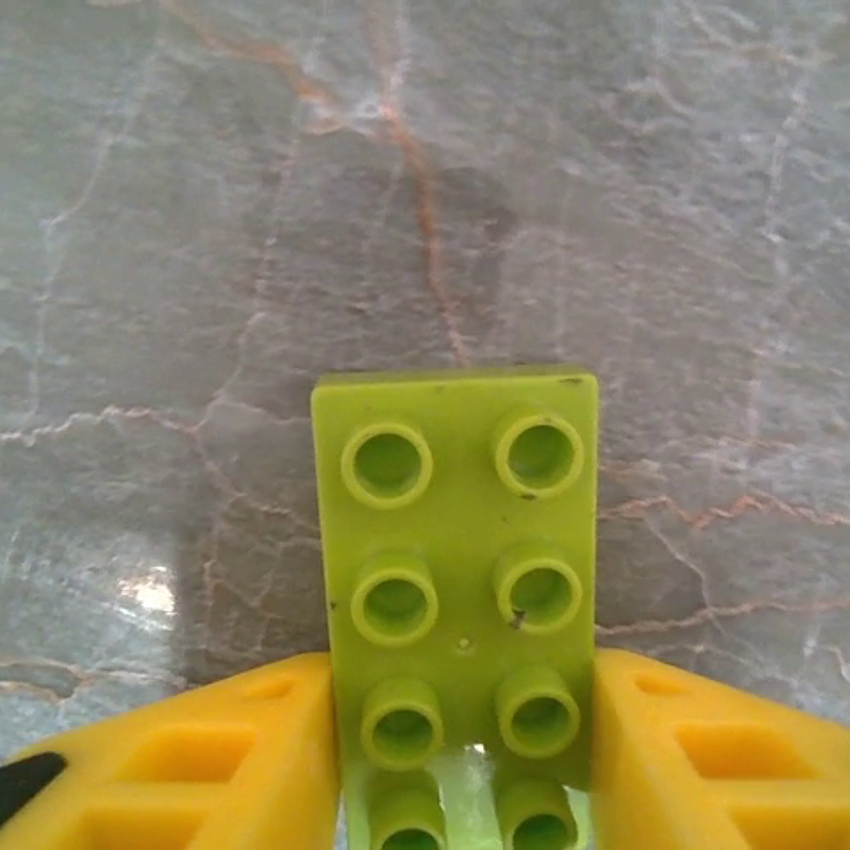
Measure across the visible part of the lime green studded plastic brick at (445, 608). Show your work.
Actual span ≈ 3.0 cm
Endpoints: (330, 608), (592, 608)
Span in the image = 592 - 330 = 262 px
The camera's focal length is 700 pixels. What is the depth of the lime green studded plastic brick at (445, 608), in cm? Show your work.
Depth = focal length * actual span / span in the image = 700 * 3.0 / 262 = 8.0 cm
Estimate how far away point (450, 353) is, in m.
0.084
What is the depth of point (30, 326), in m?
0.079
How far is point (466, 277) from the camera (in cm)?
8.3
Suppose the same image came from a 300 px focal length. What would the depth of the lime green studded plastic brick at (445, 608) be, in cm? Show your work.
Depth = focal length * actual span / span in the image = 300 * 3.0 / 262 = 3.4 cm
